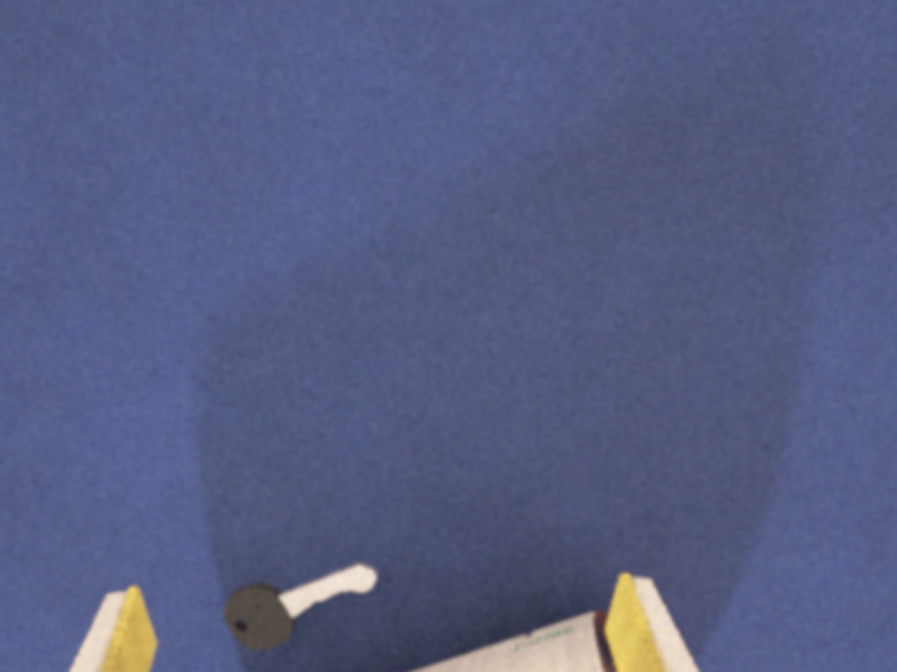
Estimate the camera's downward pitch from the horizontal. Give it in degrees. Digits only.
78
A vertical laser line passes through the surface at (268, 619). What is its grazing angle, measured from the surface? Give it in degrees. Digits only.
90
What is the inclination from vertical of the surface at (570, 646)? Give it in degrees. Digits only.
1
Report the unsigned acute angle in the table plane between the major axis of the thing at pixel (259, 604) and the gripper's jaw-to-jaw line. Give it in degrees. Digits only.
27
